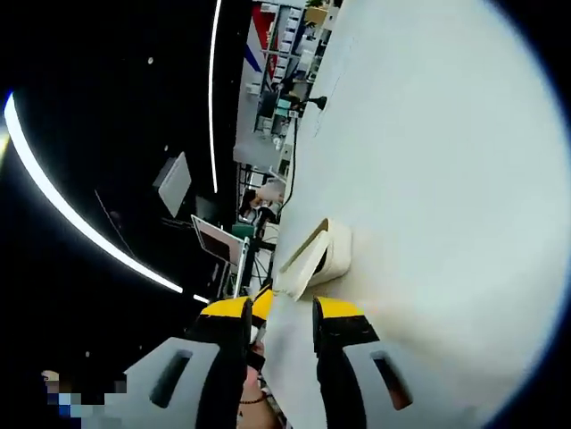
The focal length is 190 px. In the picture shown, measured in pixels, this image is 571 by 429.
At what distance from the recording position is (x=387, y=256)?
0.102 metres

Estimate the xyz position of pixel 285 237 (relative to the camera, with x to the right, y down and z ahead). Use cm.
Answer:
(0.6, 7.0, 56.8)

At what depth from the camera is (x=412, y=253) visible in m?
0.081

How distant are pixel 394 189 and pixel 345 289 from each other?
0.289 feet

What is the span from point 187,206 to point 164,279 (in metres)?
1.766

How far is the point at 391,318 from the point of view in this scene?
8.0cm

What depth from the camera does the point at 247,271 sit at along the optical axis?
69.3 centimetres

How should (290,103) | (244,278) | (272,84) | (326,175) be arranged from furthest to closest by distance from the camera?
(272,84) > (290,103) > (244,278) > (326,175)

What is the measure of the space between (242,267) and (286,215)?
0.239 m

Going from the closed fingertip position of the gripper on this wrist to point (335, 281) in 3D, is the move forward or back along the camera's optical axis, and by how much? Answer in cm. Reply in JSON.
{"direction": "forward", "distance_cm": 3.9}

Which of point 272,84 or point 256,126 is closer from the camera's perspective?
point 272,84

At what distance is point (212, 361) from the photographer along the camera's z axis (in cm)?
4.9

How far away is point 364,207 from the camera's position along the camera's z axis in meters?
0.147

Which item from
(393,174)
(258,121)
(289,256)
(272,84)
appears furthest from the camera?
(258,121)

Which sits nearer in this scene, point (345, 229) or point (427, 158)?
point (427, 158)

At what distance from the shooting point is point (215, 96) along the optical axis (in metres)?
3.592

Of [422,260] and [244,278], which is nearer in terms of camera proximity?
[422,260]

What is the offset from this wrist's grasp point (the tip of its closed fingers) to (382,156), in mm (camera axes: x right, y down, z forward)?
(68, -101, 3)

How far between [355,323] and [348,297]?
67mm

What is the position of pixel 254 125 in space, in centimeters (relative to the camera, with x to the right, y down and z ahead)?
(-81.6, -254.9, 496.4)

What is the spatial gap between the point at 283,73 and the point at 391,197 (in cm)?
492.0

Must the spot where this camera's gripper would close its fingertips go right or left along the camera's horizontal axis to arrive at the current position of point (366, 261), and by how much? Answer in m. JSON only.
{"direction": "right", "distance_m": 0.049}

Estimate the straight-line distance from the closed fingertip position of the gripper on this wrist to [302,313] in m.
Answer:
0.129

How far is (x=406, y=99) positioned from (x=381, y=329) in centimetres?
15.7

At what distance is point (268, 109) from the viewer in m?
3.472

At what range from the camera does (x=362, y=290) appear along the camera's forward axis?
0.387 feet

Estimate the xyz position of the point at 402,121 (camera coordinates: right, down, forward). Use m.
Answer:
(0.087, -0.067, 0.105)
